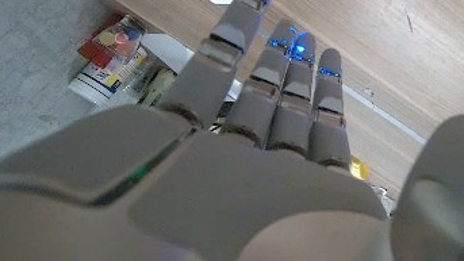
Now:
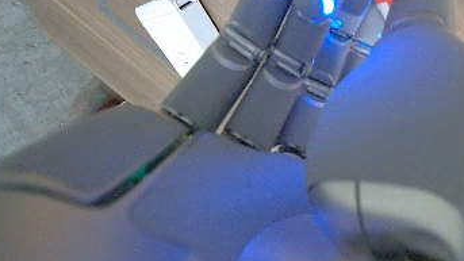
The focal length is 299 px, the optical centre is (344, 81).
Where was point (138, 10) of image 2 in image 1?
out of view
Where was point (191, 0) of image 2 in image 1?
out of view
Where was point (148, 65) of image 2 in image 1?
out of view
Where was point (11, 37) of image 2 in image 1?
out of view
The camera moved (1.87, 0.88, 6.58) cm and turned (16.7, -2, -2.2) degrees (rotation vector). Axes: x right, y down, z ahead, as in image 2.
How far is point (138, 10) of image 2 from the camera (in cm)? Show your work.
Match in image 1: out of view, so can't triangulate
Estimated depth ≈ 29.2 cm
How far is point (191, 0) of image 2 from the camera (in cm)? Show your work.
Match in image 1: out of view, so can't triangulate
Estimated depth ≈ 27.4 cm
